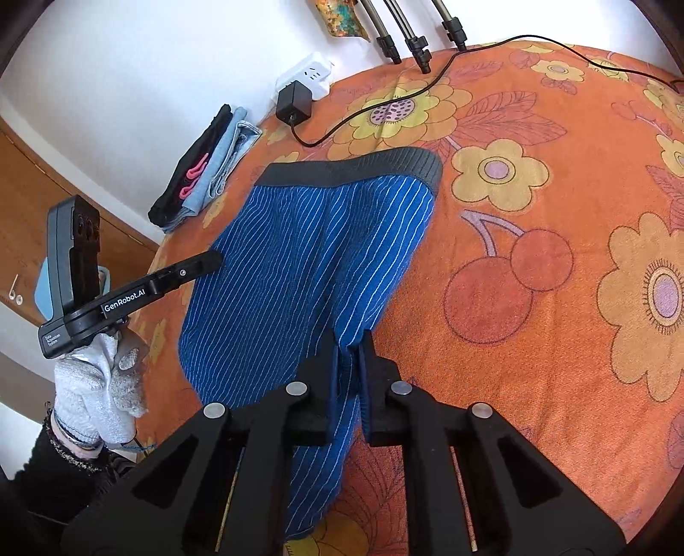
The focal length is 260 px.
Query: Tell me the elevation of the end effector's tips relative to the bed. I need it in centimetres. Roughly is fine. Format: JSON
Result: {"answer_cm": 2}
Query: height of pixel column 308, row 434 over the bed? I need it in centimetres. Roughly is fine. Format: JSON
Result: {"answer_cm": 7}
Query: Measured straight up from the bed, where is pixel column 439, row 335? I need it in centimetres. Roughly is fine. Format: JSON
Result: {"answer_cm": 0}
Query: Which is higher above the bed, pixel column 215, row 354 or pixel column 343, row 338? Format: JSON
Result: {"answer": "pixel column 343, row 338"}
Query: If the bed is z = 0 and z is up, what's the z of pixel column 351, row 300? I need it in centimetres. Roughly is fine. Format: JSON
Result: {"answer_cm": 3}
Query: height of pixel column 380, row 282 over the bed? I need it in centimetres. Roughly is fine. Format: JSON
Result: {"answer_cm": 3}
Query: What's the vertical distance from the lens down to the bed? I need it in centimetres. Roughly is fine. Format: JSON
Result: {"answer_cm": 13}
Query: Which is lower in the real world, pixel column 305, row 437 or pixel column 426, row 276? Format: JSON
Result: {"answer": "pixel column 426, row 276"}
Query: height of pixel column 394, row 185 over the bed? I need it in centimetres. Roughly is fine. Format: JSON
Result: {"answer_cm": 3}
